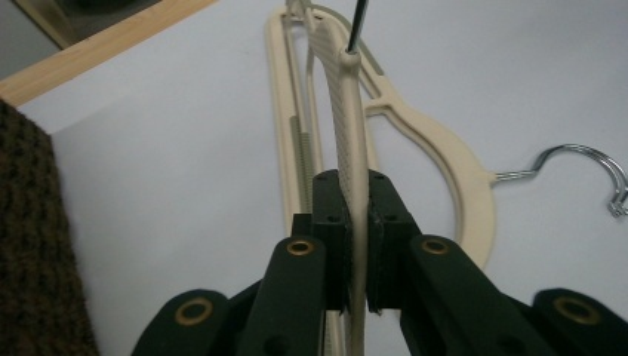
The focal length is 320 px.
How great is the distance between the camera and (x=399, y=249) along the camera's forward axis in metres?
0.079

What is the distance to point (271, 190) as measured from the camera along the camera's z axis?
8.89 inches

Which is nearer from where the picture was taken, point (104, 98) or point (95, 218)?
point (95, 218)

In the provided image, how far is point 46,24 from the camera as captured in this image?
108.8 centimetres

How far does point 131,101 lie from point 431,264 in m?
0.305

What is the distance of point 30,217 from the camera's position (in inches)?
7.62

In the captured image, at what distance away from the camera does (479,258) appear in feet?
0.586

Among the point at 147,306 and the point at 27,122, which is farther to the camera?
the point at 27,122

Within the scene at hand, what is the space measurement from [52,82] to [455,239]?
1.380ft

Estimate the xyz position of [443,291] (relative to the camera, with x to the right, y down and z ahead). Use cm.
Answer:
(2.4, 2.1, 5.9)

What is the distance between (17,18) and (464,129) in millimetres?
1405

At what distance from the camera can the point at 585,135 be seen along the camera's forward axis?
0.214 metres

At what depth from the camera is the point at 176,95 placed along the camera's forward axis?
285mm

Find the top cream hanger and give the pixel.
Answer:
(348,111)

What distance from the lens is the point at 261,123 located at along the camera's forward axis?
10.09 inches

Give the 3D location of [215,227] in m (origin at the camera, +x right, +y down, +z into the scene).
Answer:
(-0.067, 0.033, 0.217)

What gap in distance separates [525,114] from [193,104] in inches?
10.25

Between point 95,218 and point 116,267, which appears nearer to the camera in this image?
point 116,267
